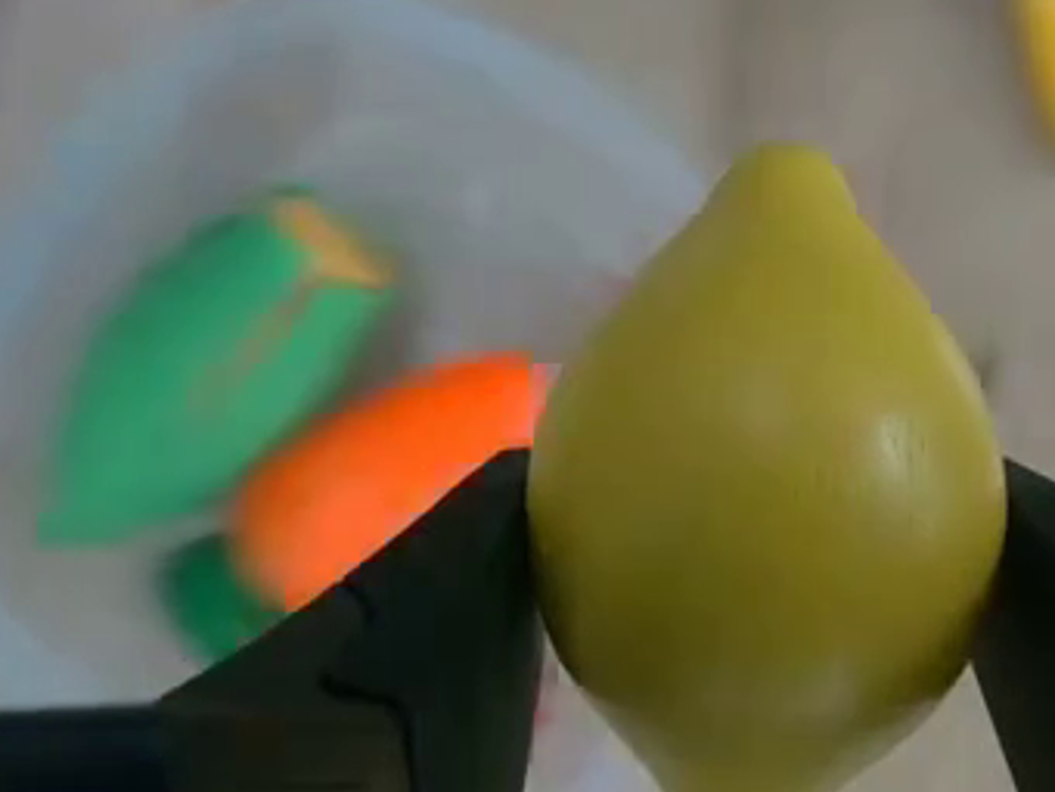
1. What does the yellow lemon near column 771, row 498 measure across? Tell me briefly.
The yellow lemon near column 771, row 498 is approximately 1.7 inches in width.
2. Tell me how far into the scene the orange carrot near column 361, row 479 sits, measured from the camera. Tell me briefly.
The depth of the orange carrot near column 361, row 479 is 8.2 inches.
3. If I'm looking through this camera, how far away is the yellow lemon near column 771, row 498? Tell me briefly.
The distance from the camera to the yellow lemon near column 771, row 498 is 2.9 inches.
